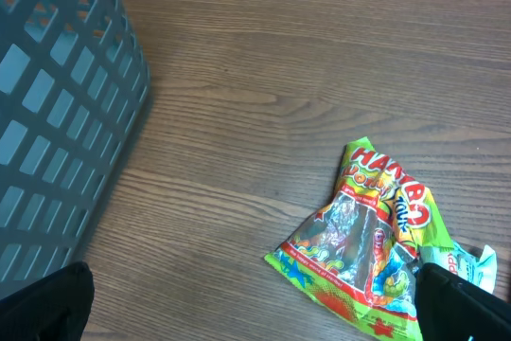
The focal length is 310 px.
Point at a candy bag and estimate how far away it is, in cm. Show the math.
Position in the image: (346, 257)
Opposite edges: (333, 311), (424, 187)
Span in the image = sqrt((424 - 333)^2 + (311 - 187)^2) = 154 px
Actual span: about 13.4 cm
Distance = focal length * actual span / span in the image = 310 * 13.4 / 154 = 27.0 cm
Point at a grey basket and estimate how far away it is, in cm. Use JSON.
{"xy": [47, 79], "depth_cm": 19.8}
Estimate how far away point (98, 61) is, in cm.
24.0
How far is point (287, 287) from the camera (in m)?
0.297
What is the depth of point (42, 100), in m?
0.198
